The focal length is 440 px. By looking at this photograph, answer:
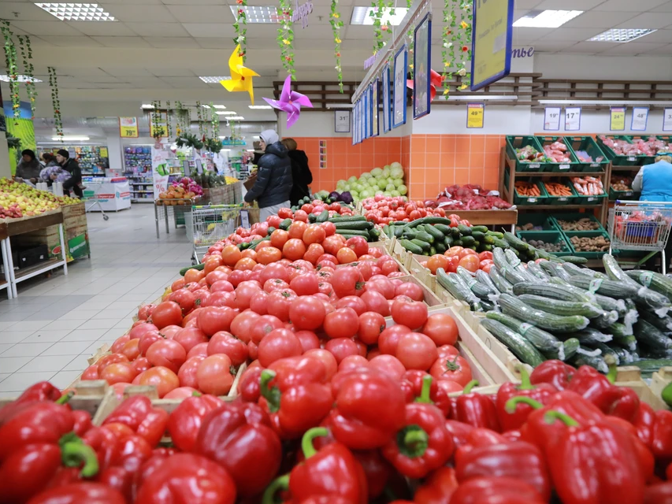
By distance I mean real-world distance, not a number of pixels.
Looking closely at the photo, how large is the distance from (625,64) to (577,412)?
32.2ft

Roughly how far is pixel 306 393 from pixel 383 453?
0.64 ft

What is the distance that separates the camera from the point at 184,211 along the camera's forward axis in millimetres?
10642

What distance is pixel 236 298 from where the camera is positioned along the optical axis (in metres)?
2.17

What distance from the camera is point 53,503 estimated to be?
698 mm

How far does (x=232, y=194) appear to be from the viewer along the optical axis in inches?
570

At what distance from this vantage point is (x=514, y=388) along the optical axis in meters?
1.10

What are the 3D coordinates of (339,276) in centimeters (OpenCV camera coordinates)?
(2, 12, 216)

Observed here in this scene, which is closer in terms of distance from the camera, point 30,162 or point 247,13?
point 247,13

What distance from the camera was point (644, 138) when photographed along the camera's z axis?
777 centimetres

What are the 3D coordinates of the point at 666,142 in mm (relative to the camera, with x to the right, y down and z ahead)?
(5699, -1879, 7472)

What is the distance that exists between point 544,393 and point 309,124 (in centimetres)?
861

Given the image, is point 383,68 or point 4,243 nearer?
point 383,68

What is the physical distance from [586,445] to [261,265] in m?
2.26

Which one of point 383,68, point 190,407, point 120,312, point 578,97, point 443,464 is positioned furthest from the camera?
point 578,97

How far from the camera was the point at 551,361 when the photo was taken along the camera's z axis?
127cm

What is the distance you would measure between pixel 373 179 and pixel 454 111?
74.0 inches

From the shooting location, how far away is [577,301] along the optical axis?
1696mm

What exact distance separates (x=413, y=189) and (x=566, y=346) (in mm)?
6807

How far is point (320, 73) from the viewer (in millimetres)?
9679

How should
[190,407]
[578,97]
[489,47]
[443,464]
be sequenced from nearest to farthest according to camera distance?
[443,464] → [190,407] → [489,47] → [578,97]

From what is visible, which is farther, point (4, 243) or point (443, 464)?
point (4, 243)

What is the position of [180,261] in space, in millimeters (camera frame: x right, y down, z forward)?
(-2777, 162, 8056)
